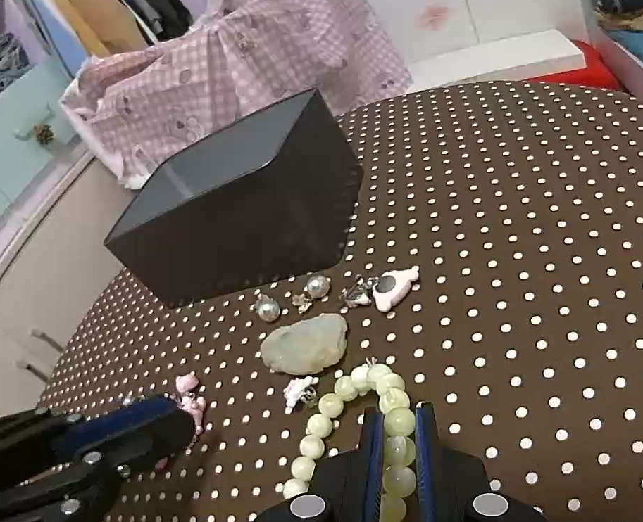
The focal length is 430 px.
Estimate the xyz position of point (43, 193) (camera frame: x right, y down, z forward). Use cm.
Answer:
(-68.7, -18.7, 90.4)

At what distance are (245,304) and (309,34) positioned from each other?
902 mm

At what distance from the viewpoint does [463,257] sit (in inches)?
7.57

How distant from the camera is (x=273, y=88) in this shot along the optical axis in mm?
805

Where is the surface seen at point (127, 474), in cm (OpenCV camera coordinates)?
(-7.7, 7.7, 14.0)

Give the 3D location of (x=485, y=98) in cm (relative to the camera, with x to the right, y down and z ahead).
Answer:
(11.6, -12.5, 29.2)

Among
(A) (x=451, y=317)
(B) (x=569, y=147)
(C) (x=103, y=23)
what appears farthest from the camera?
(C) (x=103, y=23)

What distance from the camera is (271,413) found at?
184mm

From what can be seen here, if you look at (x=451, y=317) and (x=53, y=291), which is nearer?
(x=451, y=317)

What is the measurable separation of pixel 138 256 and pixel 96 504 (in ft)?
0.56

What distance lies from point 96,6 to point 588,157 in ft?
4.28

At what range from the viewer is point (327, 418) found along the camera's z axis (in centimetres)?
16.2

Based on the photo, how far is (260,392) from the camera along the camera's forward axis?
197 millimetres

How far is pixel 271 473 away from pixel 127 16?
4.406 ft

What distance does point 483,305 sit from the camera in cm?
16.7

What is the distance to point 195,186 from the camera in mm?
229

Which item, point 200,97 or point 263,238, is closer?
point 263,238

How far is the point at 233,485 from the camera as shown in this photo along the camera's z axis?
0.17 m

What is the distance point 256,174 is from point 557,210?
14.1cm

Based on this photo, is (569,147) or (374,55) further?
(374,55)

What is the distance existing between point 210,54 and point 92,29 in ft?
1.83

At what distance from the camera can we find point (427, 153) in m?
0.27

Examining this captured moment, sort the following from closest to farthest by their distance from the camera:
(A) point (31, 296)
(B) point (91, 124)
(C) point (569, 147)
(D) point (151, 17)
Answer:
(C) point (569, 147) < (A) point (31, 296) < (B) point (91, 124) < (D) point (151, 17)
